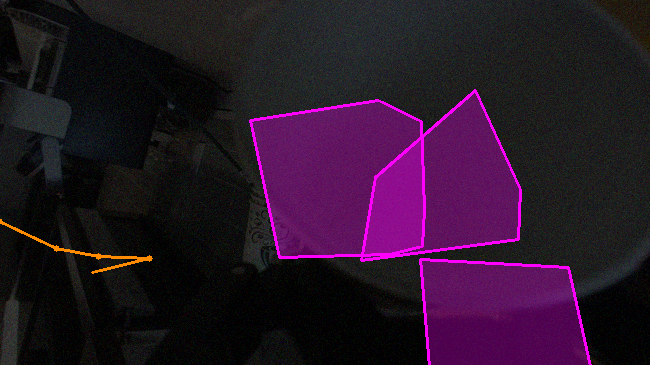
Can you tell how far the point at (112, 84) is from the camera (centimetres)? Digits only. 104.8
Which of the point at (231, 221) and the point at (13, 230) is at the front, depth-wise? point at (231, 221)
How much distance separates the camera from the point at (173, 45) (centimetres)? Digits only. 97.9
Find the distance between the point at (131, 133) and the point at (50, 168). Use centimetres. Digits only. 21.8
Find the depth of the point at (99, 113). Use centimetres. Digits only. 103.8
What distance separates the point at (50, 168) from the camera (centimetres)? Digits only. 97.0
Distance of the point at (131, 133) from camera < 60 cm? No.
